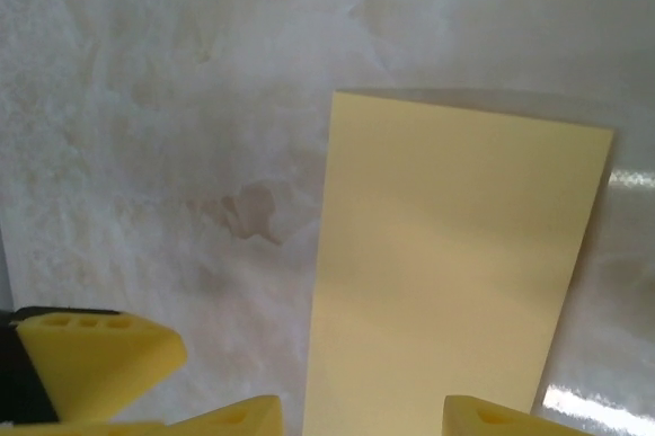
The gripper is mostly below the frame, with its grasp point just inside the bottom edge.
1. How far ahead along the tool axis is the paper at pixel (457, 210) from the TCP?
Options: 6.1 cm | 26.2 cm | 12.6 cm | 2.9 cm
6.1 cm
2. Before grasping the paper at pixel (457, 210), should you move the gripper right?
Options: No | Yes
Yes
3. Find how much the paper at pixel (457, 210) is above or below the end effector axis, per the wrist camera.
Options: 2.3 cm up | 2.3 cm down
2.3 cm up
